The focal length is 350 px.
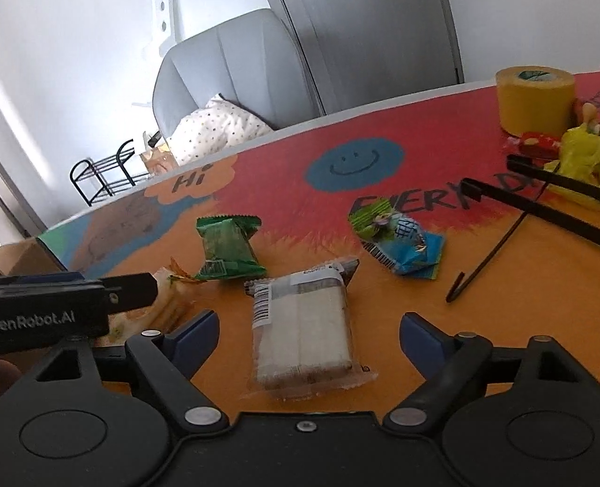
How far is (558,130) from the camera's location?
0.745 feet

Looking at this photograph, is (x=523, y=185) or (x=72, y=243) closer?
(x=523, y=185)

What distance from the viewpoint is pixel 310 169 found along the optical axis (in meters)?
0.339

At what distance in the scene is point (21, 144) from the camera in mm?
2057

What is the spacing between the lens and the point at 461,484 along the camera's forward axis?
0.128ft

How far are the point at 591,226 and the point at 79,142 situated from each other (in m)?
2.661

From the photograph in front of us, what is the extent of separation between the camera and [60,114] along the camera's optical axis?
1.889m

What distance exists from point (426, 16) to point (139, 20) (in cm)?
153.7

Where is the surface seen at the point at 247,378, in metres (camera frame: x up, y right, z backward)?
(-0.078, -0.030, -0.191)

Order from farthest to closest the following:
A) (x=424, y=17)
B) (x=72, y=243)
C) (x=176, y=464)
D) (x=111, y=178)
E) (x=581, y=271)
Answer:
(x=111, y=178)
(x=424, y=17)
(x=72, y=243)
(x=581, y=271)
(x=176, y=464)

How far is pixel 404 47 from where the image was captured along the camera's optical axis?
154.4cm

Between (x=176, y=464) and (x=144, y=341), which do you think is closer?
(x=176, y=464)

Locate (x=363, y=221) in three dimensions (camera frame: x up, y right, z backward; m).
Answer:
(0.013, 0.037, -0.204)

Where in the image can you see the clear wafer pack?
(304, 330)

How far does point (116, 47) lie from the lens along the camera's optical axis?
1.592m

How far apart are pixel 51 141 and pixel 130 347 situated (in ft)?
9.128

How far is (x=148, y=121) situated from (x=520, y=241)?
1.892 meters

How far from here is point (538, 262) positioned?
172 millimetres
